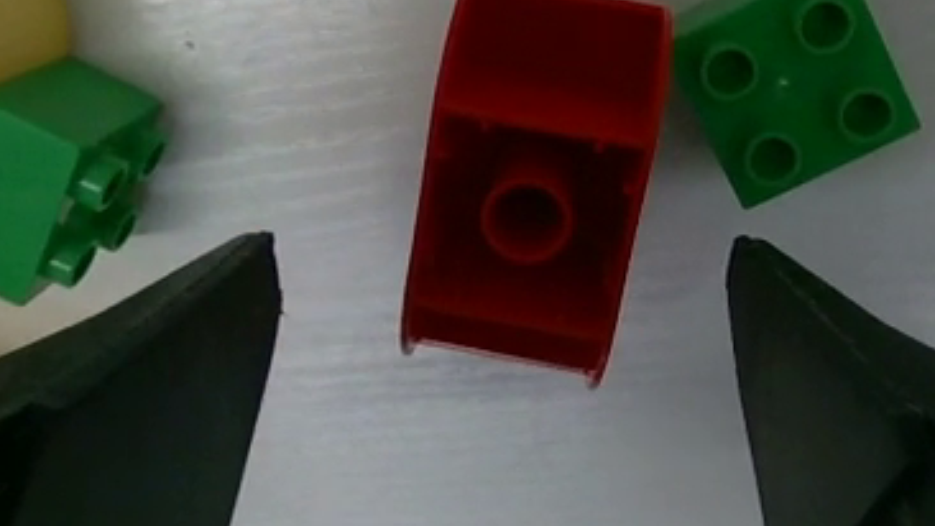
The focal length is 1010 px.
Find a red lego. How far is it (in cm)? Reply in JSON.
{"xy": [553, 85], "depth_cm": 14.9}
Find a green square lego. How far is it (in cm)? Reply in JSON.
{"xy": [785, 72], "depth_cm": 15.8}
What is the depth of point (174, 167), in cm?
18.9
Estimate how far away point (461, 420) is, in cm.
20.0
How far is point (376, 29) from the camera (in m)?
0.180
